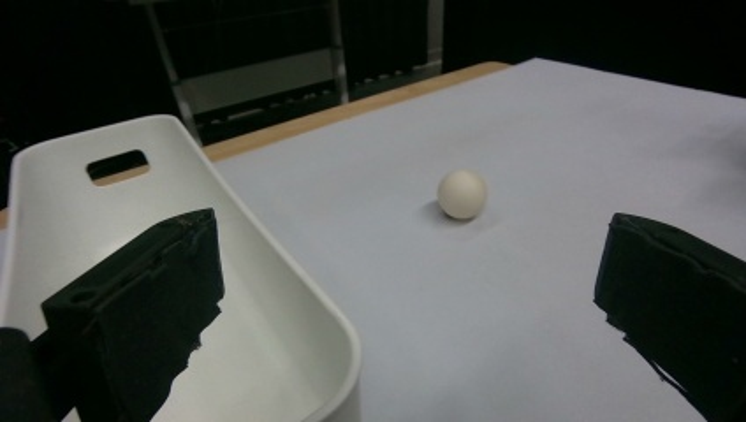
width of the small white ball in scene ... 4 cm
